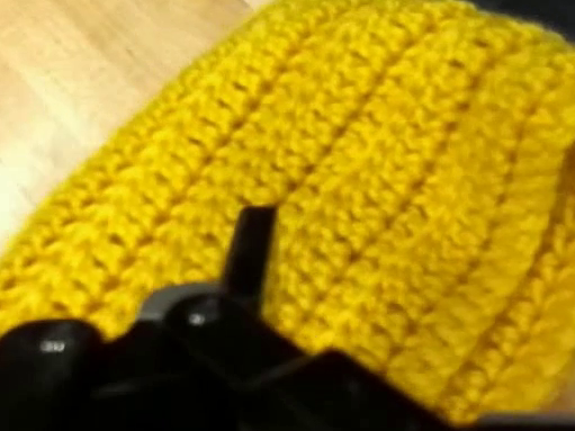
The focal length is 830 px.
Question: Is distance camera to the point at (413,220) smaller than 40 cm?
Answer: Yep

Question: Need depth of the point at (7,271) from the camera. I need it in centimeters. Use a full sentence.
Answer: In this image, the depth of the point at (7,271) is roughly 23.5 cm.

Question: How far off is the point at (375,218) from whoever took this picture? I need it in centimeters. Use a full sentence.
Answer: From the lens, the point at (375,218) is about 21.0 cm away.

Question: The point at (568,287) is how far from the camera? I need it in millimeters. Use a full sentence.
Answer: From the lens, the point at (568,287) is about 206 mm away.

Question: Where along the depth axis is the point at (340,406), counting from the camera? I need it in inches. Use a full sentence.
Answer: From the lens, the point at (340,406) is about 3.6 in away.

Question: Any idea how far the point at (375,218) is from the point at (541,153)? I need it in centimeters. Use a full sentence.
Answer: The direct distance between the point at (375,218) and the point at (541,153) works out to 4.5 cm.

